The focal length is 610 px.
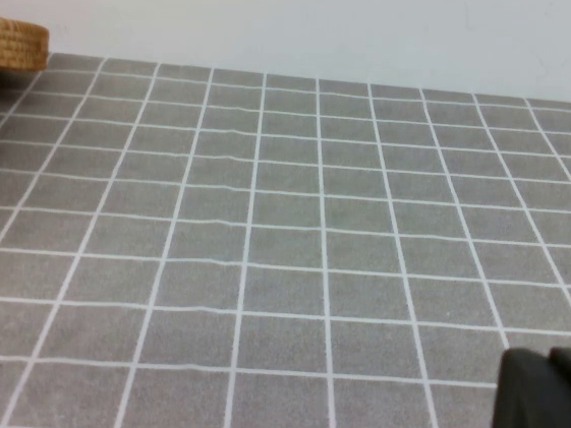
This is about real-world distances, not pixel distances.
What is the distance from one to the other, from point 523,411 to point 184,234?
0.352m

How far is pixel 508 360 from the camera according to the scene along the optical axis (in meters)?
0.111

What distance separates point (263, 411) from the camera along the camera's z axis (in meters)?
0.326

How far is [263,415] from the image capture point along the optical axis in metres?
0.324

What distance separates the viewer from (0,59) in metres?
0.511

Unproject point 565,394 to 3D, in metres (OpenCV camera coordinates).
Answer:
(0.043, 0.028, 0.094)

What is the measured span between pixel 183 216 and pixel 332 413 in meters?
0.184

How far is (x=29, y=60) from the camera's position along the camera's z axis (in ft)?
1.729

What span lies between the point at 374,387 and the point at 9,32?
1.331 ft

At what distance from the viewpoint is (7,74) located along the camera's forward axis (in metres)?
0.569

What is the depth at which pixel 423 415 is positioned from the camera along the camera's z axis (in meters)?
0.338

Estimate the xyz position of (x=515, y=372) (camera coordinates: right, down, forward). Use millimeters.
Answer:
(39, 27, 105)

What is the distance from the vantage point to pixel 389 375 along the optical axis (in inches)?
13.99

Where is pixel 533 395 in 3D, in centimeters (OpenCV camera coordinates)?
(3.8, 2.8, 9.5)

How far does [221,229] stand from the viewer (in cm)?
43.7
